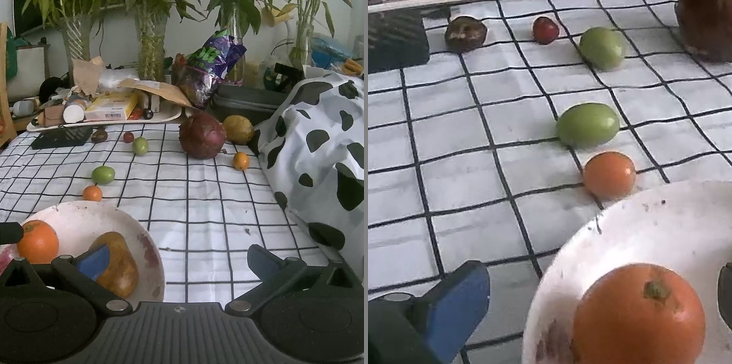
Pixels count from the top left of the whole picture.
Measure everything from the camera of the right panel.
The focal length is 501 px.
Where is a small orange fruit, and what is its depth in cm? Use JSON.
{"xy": [609, 175], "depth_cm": 27.1}
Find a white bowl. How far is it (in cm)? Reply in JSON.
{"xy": [675, 219], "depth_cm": 25.0}
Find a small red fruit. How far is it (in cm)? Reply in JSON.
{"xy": [545, 30], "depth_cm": 38.5}
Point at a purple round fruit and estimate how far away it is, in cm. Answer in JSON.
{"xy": [721, 15], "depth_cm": 36.8}
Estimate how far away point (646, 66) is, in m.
0.388
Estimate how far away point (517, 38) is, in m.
0.393
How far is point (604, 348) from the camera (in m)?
0.167
